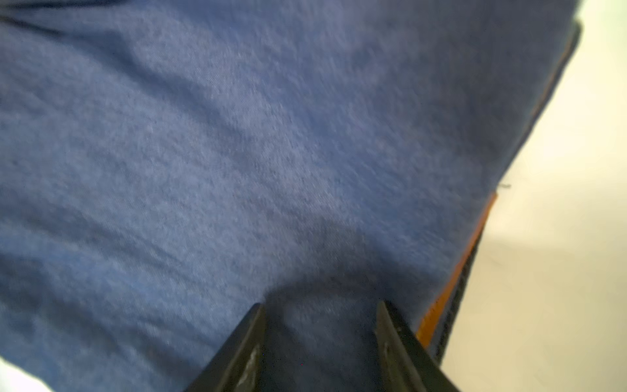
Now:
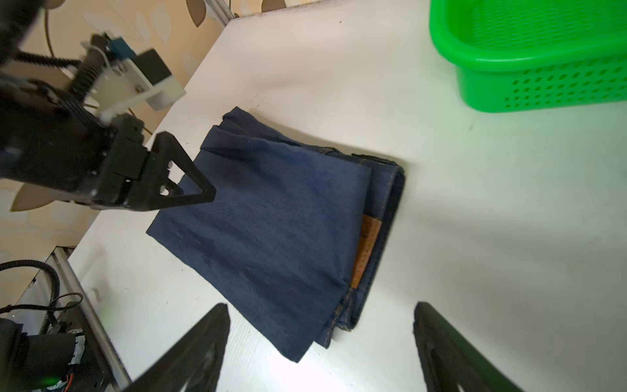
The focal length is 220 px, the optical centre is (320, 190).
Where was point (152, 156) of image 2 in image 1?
moved
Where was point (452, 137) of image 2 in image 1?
out of view
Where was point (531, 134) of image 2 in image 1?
out of view
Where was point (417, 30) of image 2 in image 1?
out of view
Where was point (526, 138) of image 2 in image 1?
out of view
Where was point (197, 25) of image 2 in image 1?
out of view
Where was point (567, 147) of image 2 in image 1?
out of view
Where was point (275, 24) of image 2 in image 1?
out of view
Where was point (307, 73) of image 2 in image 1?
out of view
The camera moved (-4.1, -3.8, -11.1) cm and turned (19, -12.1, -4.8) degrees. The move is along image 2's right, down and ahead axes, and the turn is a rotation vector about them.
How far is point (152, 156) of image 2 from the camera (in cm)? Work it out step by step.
In image 1: it moved, so can't triangulate
Depth by eye ≈ 19.4 cm
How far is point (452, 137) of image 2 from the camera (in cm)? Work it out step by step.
In image 1: out of view, so can't triangulate
Depth by eye ≈ 24.4 cm
